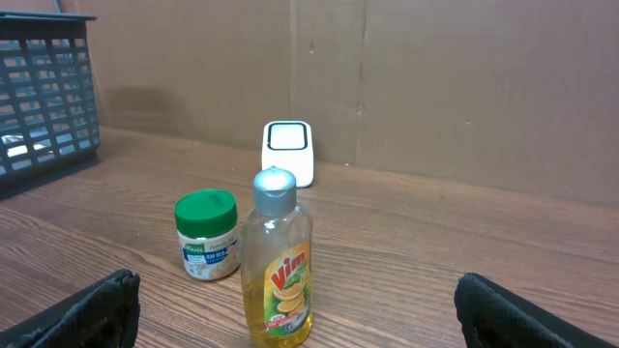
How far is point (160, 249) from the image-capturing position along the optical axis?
1.319 feet

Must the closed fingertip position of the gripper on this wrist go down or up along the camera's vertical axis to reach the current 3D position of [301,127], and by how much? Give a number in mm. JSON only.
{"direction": "up", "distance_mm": 122}

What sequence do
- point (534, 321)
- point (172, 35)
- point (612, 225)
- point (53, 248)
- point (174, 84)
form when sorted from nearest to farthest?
point (534, 321) → point (53, 248) → point (612, 225) → point (172, 35) → point (174, 84)

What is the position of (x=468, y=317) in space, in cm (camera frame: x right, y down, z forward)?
(4.6, 4.1, 8.8)

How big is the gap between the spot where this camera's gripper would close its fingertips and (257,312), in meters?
0.186

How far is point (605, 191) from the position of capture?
49.6 cm

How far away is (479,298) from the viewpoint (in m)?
0.082

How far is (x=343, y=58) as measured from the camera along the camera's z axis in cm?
58.4

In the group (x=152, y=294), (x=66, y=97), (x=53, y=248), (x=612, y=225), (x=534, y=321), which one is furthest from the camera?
(x=66, y=97)

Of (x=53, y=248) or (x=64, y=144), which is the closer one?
(x=53, y=248)

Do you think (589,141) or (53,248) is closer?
(53,248)

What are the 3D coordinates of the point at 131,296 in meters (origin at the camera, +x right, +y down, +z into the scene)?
(-0.051, 0.036, 0.091)

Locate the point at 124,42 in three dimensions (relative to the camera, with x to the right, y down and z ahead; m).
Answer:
(-0.464, -0.332, 0.791)

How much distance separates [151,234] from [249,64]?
40.6 cm

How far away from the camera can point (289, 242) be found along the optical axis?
23.0 cm

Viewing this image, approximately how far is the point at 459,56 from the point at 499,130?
140mm

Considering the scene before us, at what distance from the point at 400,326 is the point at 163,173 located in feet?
1.675

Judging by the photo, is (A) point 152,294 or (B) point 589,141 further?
(B) point 589,141

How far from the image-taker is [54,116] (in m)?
0.543

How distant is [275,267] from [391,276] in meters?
0.183

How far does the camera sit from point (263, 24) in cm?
62.2

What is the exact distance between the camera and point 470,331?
0.087m

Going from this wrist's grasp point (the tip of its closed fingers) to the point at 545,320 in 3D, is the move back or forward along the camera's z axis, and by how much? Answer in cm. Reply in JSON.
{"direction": "back", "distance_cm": 3.1}

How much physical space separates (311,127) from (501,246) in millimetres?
403

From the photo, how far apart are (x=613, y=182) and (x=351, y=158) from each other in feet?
1.392

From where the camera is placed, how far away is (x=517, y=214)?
484mm

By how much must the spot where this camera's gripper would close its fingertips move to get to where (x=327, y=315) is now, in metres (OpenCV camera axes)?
(0.021, 0.108, 0.217)
